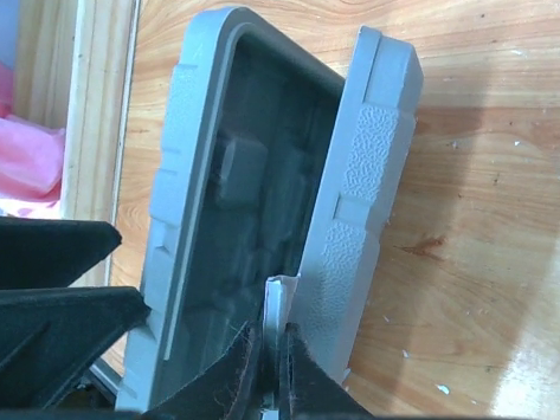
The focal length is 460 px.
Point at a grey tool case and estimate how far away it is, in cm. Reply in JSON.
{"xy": [285, 153], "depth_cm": 20.4}
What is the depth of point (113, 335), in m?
0.177
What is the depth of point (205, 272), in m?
0.191
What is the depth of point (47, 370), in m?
0.170
